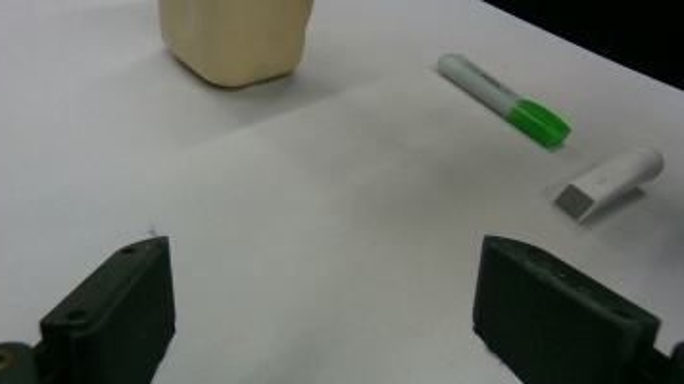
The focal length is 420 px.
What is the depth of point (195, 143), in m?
0.242
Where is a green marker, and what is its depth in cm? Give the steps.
Location: (527, 116)
Opposite edges: (440, 58), (563, 140)
Span in pixels = sqrt((563 - 440)**2 + (140 - 58)**2) = 148 px
True span ~ 12.1 cm
Depth = focal length * true span / span in pixels = 420 * 12.1 / 148 = 34.3 cm
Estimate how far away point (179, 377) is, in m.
0.150
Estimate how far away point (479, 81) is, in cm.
33.8
